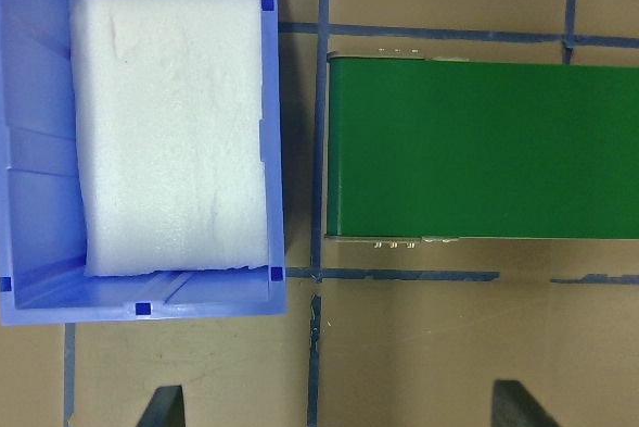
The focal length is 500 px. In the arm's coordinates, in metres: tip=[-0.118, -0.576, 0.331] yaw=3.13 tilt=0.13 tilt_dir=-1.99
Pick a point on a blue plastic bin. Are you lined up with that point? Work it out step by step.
Blue plastic bin: pixel (45, 288)
Spot straight below the gripper: (293, 275)
Gap right in the image ≈ -0.199 m
Gap up in the image ≈ 0.005 m (measured in the arm's xy plane; from this camera angle, the point appears below the landing spot)
Image right, in the arm's axes = (cos(yaw), sin(yaw)) = (cos(3.13), sin(3.13)) = (-1.000, 0.012)
Image up, in the arm's axes = (-sin(yaw), cos(yaw)) = (-0.012, -1.000)
Move = gap right · image right + gap up · image up = -0.199 · (-1.000, 0.012) + 0.005 · (-0.012, -1.000) = (0.199, -0.007) m
New position = tip + move = (-0.118, -0.576) + (0.199, -0.007) = (0.081, -0.583) m
Length of the move = √(0.199² + (-0.007)²) = 0.199 m
Lined up (within 0.02 m)? 0.199 ≥ 0.02, so no
